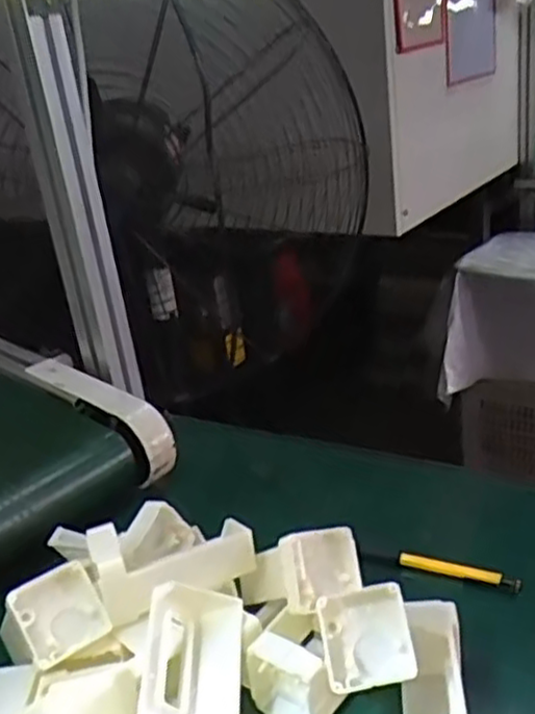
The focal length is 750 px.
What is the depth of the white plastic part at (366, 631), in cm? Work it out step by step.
Edges: (355, 590), (376, 687)
Real span across the line of sight ~ 5.9 cm
Span in the image = sqrt((376 - 355)**2 + (687 - 590)**2) = 99 px
Depth = focal length * real span / span in the image = 750 * 5.9 / 99 = 44.7 cm
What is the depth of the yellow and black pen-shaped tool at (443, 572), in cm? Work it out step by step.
Edges: (360, 552), (522, 587)
Real span across the line of sight ~ 13.2 cm
Span in the image = sqrt((522 - 360)**2 + (587 - 552)**2) = 166 px
Depth = focal length * real span / span in the image = 750 * 13.2 / 166 = 59.6 cm
